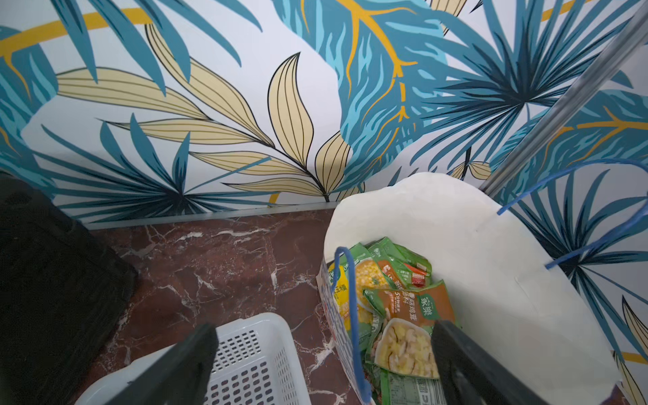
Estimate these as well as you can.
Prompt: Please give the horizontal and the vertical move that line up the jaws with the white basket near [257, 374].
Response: 113 millimetres left, then 334 millimetres down.

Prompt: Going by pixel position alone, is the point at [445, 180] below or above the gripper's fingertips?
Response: Above.

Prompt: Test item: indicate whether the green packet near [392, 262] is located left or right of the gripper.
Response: Right.

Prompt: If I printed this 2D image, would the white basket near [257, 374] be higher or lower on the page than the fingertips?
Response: Lower.

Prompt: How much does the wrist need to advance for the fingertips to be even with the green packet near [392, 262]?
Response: About 286 millimetres.

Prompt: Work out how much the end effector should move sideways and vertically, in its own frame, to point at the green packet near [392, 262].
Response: 136 millimetres right, then 213 millimetres down.

